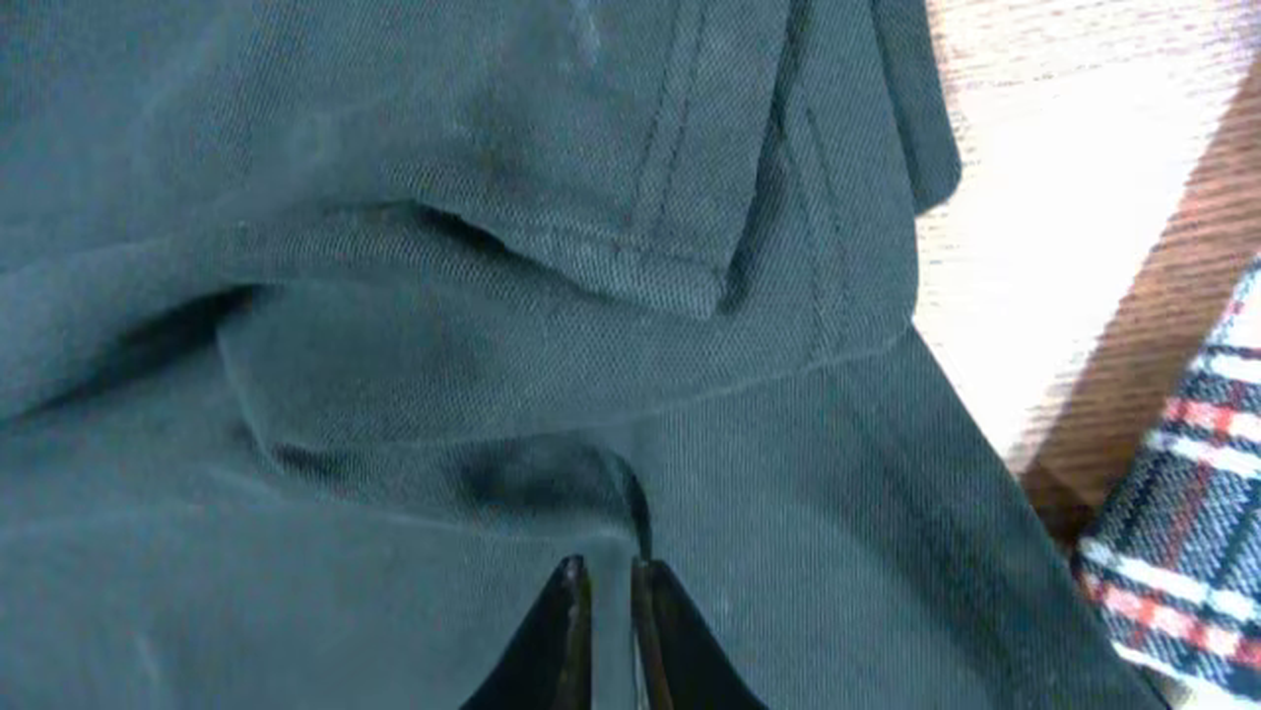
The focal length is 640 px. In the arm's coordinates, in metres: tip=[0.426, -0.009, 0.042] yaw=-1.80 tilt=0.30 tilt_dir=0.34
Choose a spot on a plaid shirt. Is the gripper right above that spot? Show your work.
Plaid shirt: pixel (1171, 543)
Where the gripper would land: (657, 479)
Offset right in the image ~ 0.089 m
Offset up in the image ~ 0.001 m
Image right, in the arm's axes = (cos(yaw), sin(yaw)) = (cos(-1.80), sin(-1.80)) = (-0.227, -0.974)
Image up, in the arm's axes = (-sin(yaw), cos(yaw)) = (0.974, -0.227)
Move = offset right * image right + offset up * image up = 0.089 * (-0.227, -0.974) + 0.001 * (0.974, -0.227) = (-0.019, -0.087) m
Goal = tip + move = (0.426, -0.009) + (-0.019, -0.087) = (0.407, -0.096) m
Length of the move = sqrt((-0.019)**2 + (-0.087)**2) = 0.089 m
Lined up (within 0.02 m)? 0.089 >= 0.02, so no
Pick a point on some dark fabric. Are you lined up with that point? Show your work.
Dark fabric: pixel (458, 259)
Where the gripper would land: (657, 479)
Offset right in the image ~ -0.040 m
Offset up in the image ~ 0.047 m
Image right, in the arm's axes = (cos(yaw), sin(yaw)) = (cos(-1.80), sin(-1.80)) = (-0.227, -0.974)
Image up, in the arm's axes = (-sin(yaw), cos(yaw)) = (0.974, -0.227)
Move = offset right * image right + offset up * image up = -0.040 * (-0.227, -0.974) + 0.047 * (0.974, -0.227) = (0.055, 0.028) m
Goal = tip + move = (0.426, -0.009) + (0.055, 0.028) = (0.481, 0.019) m
Length of the move = sqrt(0.055**2 + 0.028**2) = 0.062 m
Lined up (within 0.02 m)? 0.062 >= 0.02, so no
